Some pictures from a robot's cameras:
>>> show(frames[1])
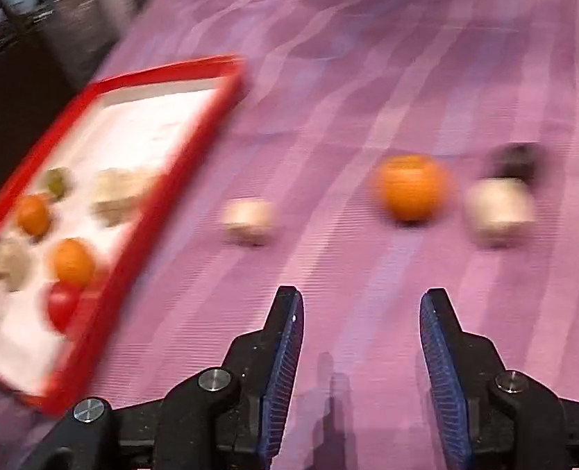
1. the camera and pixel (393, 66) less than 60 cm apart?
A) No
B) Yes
B)
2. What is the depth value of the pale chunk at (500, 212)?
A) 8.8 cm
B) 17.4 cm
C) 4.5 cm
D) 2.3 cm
B)
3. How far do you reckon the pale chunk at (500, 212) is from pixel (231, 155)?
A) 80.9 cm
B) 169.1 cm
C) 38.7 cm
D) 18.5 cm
D)
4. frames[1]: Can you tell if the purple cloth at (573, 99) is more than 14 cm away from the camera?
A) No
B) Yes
B)
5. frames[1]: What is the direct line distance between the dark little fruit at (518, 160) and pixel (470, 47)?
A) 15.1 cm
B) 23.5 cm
A)
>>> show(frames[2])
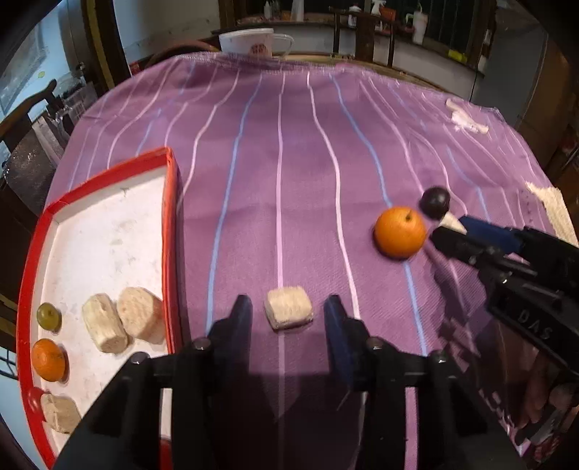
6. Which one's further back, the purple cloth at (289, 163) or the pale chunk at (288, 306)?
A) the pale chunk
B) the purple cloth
B)
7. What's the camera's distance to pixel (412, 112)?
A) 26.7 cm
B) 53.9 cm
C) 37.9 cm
A)
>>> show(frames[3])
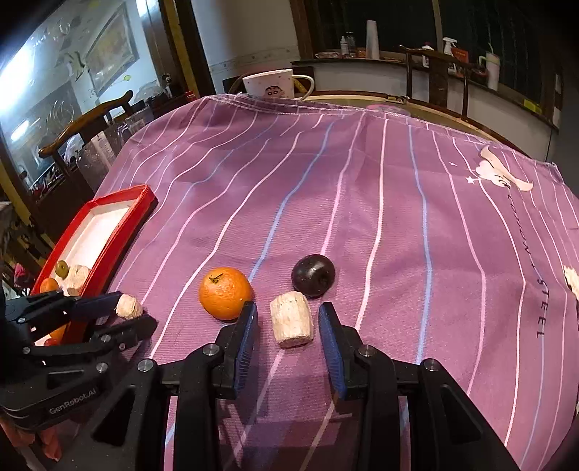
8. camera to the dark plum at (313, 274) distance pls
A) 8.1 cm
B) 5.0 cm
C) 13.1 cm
C)
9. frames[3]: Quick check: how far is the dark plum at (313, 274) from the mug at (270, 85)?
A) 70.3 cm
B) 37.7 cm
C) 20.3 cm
B)
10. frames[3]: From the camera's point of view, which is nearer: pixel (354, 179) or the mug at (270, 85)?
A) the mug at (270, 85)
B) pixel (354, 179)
B)
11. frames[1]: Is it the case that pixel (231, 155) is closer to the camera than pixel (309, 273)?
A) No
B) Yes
A)
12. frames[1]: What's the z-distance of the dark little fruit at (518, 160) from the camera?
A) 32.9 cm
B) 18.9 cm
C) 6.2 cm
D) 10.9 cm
B)
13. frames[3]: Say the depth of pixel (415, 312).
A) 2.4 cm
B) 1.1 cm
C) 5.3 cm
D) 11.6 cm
D)
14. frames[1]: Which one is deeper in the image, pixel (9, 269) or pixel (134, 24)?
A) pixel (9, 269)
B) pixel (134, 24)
B)
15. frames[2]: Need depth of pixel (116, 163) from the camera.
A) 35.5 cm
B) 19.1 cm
B)
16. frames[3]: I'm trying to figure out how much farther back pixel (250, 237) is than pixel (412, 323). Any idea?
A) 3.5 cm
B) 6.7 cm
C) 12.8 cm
B)
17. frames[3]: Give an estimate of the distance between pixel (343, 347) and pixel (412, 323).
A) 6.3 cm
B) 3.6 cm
A)
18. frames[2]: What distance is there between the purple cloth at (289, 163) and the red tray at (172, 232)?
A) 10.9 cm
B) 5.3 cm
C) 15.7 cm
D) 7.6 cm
A)
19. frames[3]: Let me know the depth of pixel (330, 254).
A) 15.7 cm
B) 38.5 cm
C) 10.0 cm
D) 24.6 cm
A)
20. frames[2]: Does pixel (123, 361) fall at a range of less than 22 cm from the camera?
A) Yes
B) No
A)
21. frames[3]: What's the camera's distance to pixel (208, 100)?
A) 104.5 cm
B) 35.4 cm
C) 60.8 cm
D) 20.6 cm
B)
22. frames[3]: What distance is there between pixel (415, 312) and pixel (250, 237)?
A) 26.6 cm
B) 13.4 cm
B)
